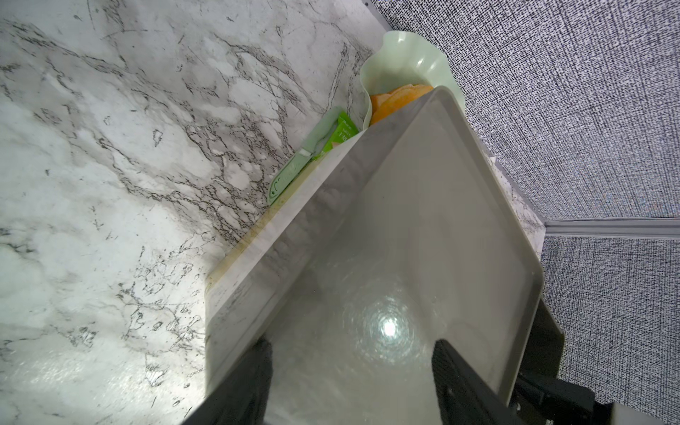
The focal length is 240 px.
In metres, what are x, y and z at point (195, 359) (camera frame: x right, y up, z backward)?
(-0.160, -0.144, -0.253)

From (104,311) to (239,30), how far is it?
0.308m

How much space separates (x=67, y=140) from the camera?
0.674 feet

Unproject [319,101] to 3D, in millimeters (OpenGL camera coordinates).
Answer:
(-37, 150, -332)

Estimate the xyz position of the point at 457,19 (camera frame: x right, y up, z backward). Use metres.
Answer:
(0.182, 0.299, -0.385)

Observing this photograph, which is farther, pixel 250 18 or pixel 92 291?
pixel 250 18

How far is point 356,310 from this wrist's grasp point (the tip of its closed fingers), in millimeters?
30

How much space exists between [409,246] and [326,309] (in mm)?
61

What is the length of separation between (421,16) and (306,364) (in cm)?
49.7

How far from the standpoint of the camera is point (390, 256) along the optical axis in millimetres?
136

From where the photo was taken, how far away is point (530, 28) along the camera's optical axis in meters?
0.364

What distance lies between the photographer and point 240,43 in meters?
0.279

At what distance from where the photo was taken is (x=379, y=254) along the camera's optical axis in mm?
132

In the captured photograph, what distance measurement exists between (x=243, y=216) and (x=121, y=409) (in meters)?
0.200

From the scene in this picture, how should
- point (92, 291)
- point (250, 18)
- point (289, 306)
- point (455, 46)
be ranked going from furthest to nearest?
point (455, 46) → point (250, 18) → point (92, 291) → point (289, 306)

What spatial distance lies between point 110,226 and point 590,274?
39.81 inches

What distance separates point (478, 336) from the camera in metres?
0.173

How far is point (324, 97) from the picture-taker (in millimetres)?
336

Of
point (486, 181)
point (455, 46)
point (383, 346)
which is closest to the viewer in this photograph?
point (383, 346)

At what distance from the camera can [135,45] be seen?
230 mm

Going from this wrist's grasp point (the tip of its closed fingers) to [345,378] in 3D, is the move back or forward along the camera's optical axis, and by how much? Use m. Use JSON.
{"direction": "forward", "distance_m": 0.024}

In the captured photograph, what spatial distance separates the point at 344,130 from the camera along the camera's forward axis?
1.114 ft

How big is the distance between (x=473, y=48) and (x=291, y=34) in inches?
12.43

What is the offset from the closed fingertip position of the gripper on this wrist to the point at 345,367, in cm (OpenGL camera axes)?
(0.0, -2.1, -2.5)

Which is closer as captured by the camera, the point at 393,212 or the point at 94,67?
the point at 393,212

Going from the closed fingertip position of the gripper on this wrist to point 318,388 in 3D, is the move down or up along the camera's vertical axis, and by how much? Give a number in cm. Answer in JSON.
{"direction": "down", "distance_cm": 2.6}

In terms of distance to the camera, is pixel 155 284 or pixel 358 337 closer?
pixel 358 337
